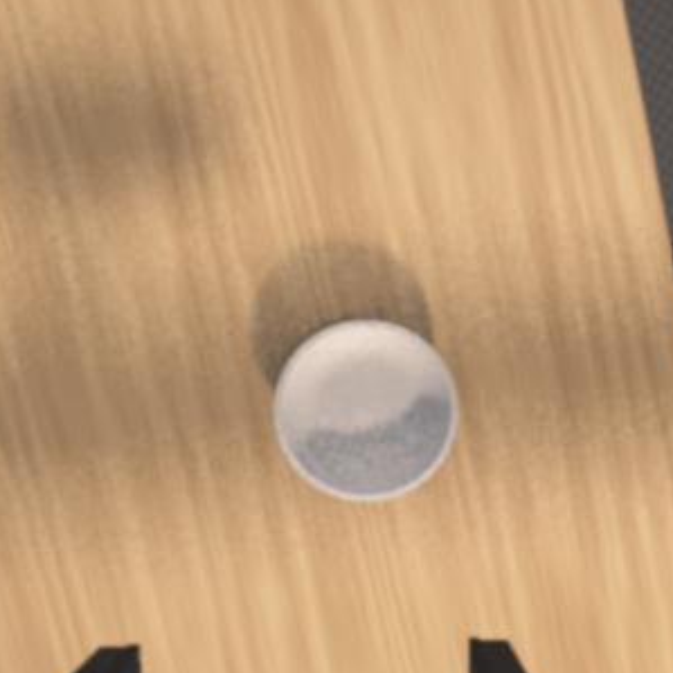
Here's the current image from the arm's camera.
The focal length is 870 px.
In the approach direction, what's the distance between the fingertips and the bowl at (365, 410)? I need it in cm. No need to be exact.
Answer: 26
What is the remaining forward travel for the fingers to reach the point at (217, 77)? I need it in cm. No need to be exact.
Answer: 27
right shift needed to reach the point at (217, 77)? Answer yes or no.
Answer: no
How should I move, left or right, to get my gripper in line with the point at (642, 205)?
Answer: right
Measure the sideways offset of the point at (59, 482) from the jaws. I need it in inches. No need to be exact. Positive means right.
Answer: -6
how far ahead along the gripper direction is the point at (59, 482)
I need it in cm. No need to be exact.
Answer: 26
